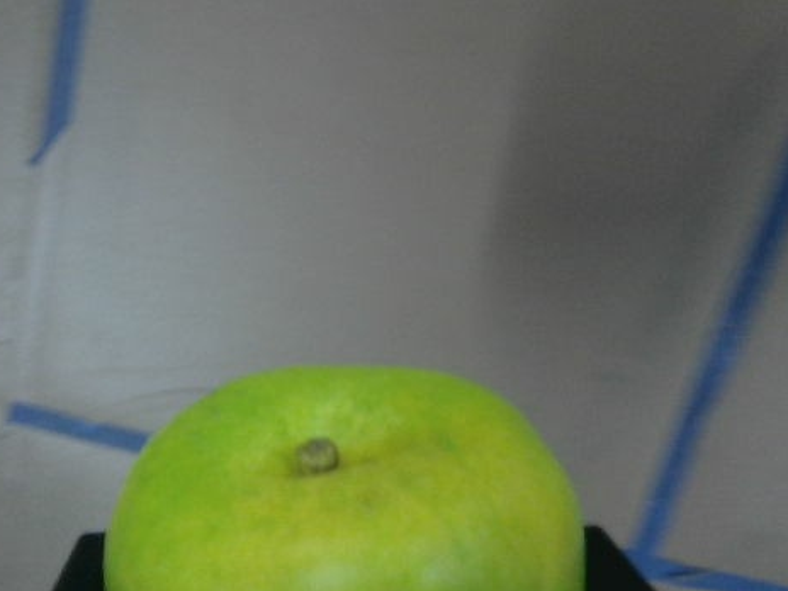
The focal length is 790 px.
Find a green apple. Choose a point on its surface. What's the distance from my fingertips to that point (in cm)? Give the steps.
Where the fingertips would meet: at (336, 554), depth ≈ 16.0 cm
Green apple: at (326, 520), depth ≈ 12.4 cm
Forward = object depth - fingertip depth = 12.4 - 16.0 = -3.6 cm
Right of the fingertips ≈ -0.4 cm
Down from the fingertips ≈ -1.8 cm
Straight-line distance = sqrt(forward^2 + right^2 + down^2) = sqrt((-3.6)^2 + (-0.4)^2 + (-1.8)^2) = 4.0 cm
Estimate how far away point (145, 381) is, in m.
0.301
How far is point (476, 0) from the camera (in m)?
0.249
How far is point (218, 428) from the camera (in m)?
0.152
